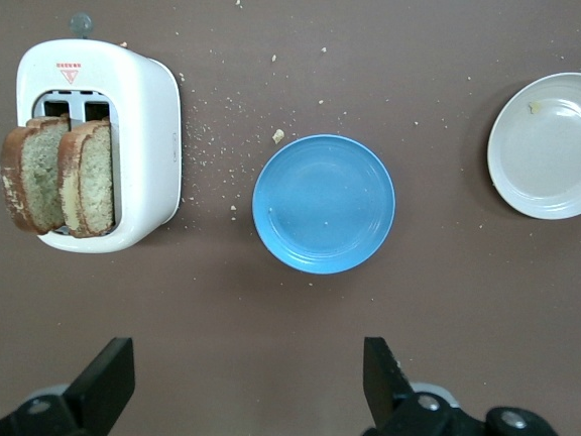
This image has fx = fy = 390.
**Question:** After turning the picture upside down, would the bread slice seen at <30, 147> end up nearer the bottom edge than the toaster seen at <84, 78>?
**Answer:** no

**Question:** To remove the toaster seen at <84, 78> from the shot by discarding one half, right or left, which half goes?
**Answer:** left

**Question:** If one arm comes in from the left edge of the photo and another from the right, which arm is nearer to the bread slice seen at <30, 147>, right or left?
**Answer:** left

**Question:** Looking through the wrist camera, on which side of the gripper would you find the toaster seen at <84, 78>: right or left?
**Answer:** left

